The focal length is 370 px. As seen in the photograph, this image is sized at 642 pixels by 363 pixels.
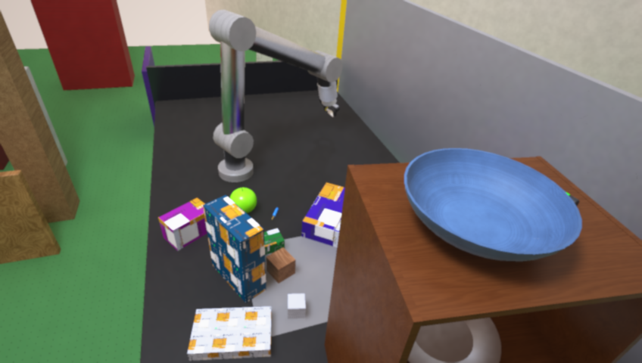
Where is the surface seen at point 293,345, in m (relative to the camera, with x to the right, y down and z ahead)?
(-0.061, 0.365, 0.817)

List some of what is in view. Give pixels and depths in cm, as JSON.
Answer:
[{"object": "bowl", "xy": [490, 204], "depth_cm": 47.6}, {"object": "cube", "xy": [296, 305], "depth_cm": 85.1}, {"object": "box", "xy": [236, 247], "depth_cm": 79.8}]

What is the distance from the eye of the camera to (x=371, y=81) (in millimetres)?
1657

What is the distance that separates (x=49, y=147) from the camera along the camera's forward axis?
189.3cm

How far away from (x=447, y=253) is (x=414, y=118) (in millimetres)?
1031

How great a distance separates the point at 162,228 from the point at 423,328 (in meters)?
0.75

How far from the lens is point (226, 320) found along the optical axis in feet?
2.70

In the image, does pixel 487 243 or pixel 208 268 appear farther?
pixel 208 268

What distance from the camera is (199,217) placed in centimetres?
102.2

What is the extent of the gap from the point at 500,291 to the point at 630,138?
0.54 m

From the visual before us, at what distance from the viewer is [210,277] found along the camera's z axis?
37.45 inches

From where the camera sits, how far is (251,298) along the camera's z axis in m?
0.90

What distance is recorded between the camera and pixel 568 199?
1.386 ft

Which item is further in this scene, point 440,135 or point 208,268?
point 440,135

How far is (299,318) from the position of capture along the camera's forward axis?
2.849ft

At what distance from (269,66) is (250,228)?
1.24m

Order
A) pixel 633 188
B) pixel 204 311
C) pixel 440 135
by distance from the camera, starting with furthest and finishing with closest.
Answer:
pixel 440 135 → pixel 204 311 → pixel 633 188

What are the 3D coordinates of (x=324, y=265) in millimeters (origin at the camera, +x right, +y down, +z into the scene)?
(9, 230, 1008)
